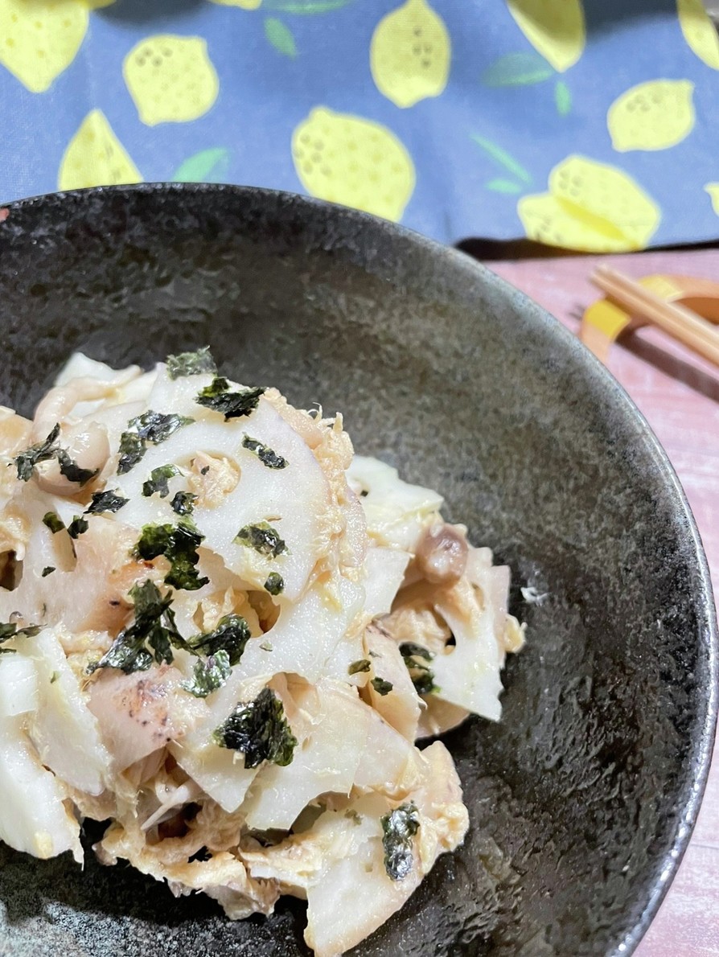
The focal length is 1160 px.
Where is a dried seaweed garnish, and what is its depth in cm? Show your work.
Position in the image: (145, 634)
Opposite edges: (121, 670), (170, 592)
Apparent size = √((170 - 121)² + (670 - 592)²) = 92 px
True size ≈ 1.9 cm
Distance from the camera = focal length · true size / apparent size = 1160 · 1.9 / 92 = 24.0 cm
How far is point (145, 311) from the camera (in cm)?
30.0
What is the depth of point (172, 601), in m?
0.240
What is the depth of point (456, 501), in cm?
29.9
